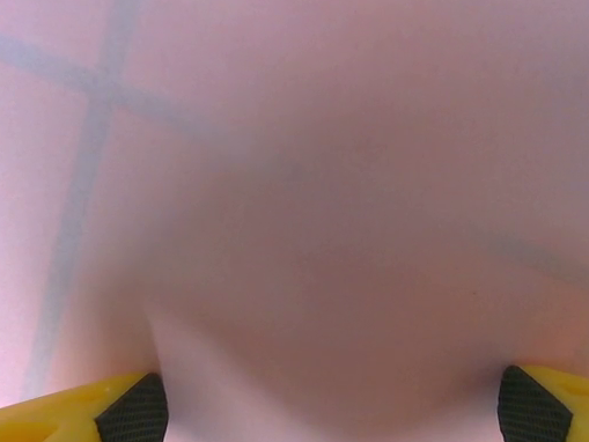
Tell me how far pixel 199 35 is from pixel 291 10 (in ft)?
0.049

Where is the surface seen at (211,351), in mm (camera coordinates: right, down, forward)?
(-16, 26, 91)

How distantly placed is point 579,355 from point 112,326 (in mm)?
92

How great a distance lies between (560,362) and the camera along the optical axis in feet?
0.288

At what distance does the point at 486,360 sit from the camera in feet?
0.291

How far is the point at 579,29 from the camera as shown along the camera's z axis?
0.069 metres

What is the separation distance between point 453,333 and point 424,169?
0.110 feet

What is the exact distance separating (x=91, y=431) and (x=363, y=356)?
0.049m

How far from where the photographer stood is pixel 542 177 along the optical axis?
7.7cm

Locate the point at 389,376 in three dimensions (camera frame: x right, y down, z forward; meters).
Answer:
(0.019, 0.031, 0.091)

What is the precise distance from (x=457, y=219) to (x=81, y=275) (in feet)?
0.230

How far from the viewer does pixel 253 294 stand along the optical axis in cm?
8.7

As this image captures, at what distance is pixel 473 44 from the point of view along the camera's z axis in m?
0.071

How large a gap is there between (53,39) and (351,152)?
5.1 cm

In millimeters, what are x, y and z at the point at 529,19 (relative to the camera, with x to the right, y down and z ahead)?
(37, -32, 69)

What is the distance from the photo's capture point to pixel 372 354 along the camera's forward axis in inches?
3.53

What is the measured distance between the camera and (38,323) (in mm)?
91

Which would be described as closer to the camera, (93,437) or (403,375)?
(93,437)

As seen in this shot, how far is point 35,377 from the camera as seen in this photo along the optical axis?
0.314 feet
